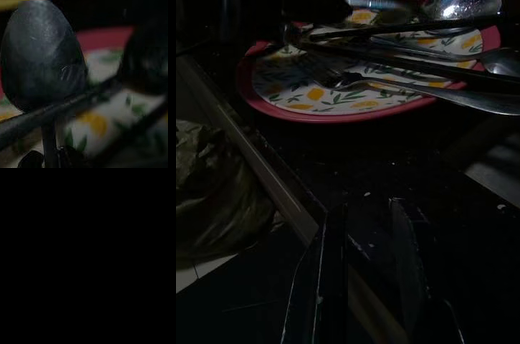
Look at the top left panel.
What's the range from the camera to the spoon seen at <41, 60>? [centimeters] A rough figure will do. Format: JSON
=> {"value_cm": 12}
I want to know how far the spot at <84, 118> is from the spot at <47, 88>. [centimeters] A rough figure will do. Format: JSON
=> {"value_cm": 4}
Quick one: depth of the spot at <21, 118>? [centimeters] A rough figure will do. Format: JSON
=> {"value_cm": 12}
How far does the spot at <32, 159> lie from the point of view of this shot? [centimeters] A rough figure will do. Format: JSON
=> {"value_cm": 9}
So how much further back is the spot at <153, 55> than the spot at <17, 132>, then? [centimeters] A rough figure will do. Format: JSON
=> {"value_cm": 5}
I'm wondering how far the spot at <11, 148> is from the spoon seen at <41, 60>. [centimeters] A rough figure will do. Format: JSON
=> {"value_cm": 5}
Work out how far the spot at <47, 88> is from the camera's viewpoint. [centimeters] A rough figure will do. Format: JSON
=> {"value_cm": 12}
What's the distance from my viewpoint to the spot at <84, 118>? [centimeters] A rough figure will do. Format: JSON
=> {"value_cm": 16}
